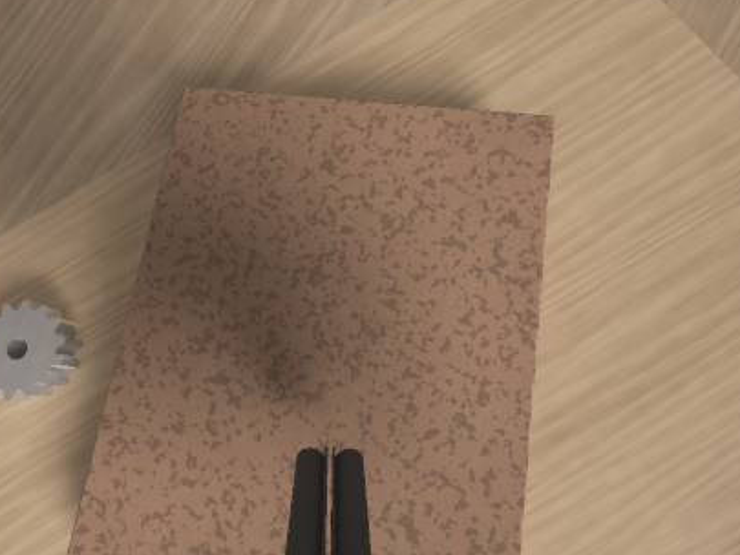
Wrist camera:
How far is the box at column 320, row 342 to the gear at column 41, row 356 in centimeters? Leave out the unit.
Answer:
10.1
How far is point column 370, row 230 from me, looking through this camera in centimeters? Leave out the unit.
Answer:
13.2
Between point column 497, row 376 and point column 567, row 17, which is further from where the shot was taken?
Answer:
point column 567, row 17
